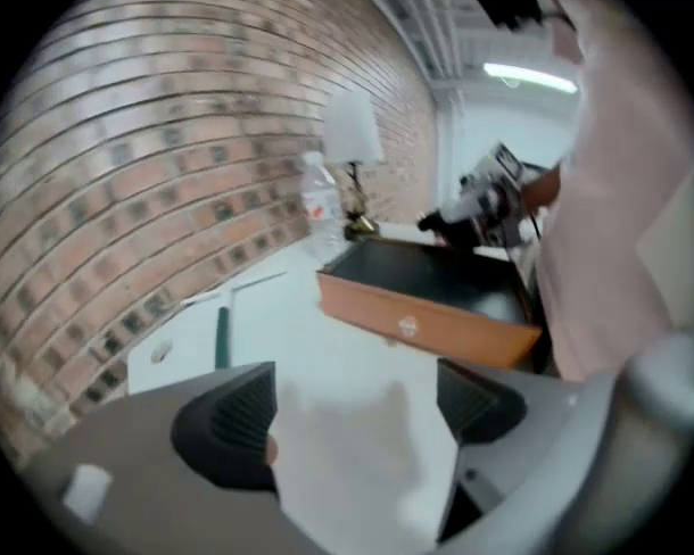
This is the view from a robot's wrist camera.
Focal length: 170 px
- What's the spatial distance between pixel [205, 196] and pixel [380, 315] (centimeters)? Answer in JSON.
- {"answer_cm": 39.4}
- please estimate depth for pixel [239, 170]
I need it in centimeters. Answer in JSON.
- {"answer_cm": 31.5}
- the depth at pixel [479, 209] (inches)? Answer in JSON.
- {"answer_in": 6.8}
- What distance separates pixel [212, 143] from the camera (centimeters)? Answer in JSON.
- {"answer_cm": 24.4}
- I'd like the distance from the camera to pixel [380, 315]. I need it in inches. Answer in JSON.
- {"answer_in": 7.6}
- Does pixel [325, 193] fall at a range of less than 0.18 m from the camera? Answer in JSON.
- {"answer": false}
